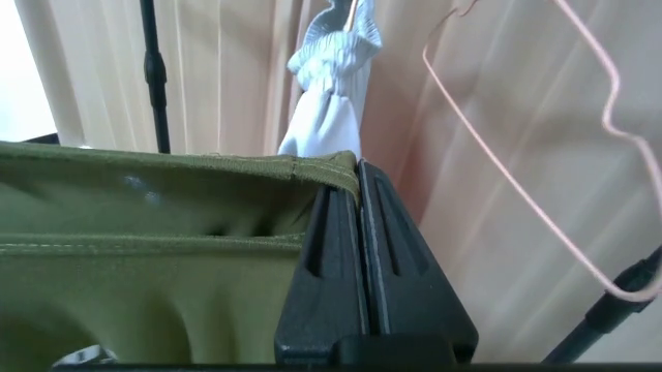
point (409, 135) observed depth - 65 centimeters
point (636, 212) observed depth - 54 centimeters
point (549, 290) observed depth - 68 centimeters
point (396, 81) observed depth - 60 centimeters
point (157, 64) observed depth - 55 centimeters
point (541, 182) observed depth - 58 centimeters
